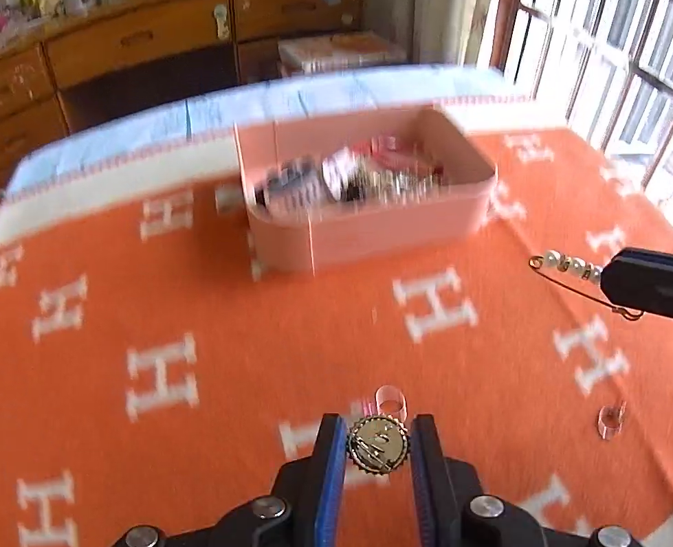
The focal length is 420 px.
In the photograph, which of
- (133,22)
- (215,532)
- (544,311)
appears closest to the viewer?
(215,532)

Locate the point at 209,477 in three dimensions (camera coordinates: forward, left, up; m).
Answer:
(0.191, 0.067, -0.102)

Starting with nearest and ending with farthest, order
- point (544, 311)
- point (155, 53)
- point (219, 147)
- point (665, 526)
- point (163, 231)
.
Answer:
point (665, 526) → point (544, 311) → point (163, 231) → point (219, 147) → point (155, 53)

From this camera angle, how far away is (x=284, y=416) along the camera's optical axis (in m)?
0.21

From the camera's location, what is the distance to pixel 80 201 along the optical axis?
0.35 m

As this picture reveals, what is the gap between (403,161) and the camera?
357 mm

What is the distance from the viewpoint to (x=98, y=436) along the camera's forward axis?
0.20 meters

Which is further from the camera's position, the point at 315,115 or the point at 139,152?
the point at 139,152

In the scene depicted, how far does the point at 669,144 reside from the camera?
1.683 ft

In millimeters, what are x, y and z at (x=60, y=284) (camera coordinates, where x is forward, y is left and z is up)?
(281, 217, -4)

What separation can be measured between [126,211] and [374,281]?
8.84 inches

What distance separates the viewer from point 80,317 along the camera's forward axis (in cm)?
26.0

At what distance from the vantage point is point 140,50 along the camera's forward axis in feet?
2.94

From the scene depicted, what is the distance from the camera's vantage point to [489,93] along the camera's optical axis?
0.48 meters

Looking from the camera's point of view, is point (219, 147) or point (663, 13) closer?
point (219, 147)

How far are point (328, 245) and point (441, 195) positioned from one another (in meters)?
0.08

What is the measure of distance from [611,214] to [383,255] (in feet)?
0.73

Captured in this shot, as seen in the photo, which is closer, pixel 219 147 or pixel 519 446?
pixel 519 446

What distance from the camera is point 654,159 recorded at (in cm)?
55.4

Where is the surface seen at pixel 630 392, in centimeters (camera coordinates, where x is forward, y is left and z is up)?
(21.0, -18.3, -7.2)

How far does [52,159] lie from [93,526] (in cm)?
42.7

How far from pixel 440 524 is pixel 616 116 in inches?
31.68

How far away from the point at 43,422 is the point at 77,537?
79 millimetres
